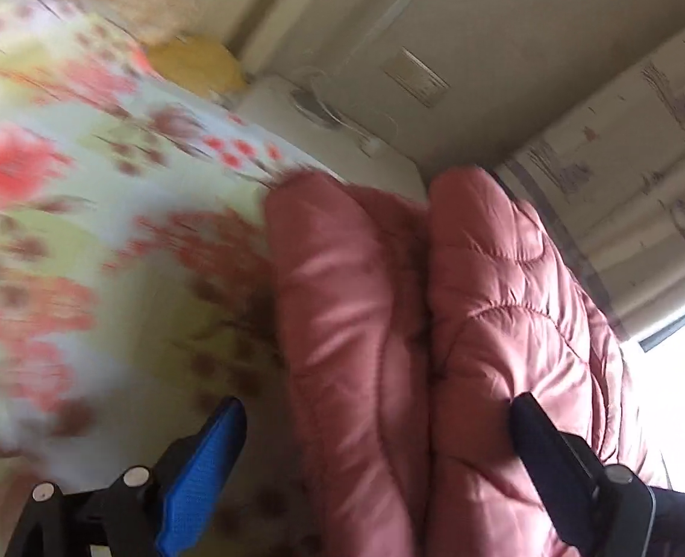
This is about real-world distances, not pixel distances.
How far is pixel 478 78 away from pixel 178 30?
76.3 centimetres

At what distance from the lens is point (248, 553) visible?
0.384ft

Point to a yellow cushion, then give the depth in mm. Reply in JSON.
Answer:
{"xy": [199, 65], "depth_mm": 657}

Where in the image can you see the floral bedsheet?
[34, 241]

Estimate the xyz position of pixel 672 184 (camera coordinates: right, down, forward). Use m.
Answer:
(0.610, -0.193, 0.477)

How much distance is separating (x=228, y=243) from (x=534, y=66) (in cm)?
100.4

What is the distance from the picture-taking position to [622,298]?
484 mm

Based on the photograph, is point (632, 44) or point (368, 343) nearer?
point (368, 343)

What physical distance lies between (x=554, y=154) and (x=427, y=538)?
84.6 centimetres

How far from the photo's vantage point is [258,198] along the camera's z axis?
0.870 feet

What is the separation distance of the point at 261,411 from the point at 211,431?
0.078 metres

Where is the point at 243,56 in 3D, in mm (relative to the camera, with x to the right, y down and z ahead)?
(-257, -553, 790)

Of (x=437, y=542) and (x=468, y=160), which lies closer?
(x=437, y=542)

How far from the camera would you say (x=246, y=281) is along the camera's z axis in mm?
211

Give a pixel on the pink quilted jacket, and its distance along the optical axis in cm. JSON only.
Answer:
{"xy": [440, 363], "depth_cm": 11.9}

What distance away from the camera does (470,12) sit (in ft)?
2.401

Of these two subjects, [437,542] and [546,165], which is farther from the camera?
[546,165]

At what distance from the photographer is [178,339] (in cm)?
16.3

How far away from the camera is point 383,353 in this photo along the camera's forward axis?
11.5 centimetres

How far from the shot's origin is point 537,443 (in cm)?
8.3
